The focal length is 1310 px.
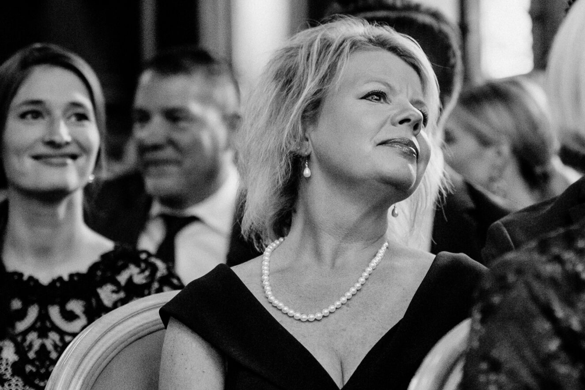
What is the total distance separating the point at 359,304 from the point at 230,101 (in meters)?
2.32

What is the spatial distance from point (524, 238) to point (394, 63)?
1.43 ft

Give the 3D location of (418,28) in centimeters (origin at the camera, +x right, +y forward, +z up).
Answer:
(27, 284, 36)

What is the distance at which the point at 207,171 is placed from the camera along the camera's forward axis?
4163 mm

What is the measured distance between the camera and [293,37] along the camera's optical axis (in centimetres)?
236

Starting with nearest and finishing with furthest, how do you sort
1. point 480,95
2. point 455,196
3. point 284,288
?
point 284,288 → point 455,196 → point 480,95

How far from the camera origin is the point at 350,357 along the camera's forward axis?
201 centimetres

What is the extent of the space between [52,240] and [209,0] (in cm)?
566

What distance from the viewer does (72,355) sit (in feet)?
6.57

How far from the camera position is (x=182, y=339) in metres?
2.01

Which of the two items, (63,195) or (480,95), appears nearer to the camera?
(63,195)

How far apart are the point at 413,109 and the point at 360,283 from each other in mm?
305

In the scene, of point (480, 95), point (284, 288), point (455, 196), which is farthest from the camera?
point (480, 95)

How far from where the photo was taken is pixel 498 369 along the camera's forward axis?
4.78 ft

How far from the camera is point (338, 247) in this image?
2192 mm

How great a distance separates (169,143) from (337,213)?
6.59 ft

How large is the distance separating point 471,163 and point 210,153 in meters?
0.92

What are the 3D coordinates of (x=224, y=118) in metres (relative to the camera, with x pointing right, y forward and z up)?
(-0.22, 4.27, 0.25)

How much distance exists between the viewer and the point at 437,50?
285 cm

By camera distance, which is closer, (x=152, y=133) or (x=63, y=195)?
(x=63, y=195)

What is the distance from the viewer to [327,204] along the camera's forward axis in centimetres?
221

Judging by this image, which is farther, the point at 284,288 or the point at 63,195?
the point at 63,195

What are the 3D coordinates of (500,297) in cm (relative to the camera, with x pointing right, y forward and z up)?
(24, 150, -12)
